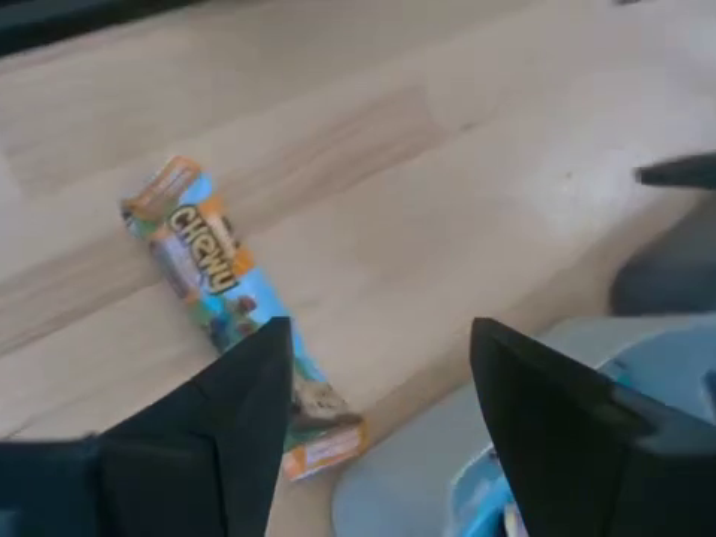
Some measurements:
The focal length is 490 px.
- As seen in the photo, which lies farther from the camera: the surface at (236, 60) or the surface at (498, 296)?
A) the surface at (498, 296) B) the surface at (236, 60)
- A
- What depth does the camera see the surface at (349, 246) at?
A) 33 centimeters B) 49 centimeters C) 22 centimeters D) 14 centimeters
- C
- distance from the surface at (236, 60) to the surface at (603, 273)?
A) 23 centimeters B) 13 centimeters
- A
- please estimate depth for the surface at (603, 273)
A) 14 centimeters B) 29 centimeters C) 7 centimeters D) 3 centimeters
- B
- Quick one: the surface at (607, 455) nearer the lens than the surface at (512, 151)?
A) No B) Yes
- B
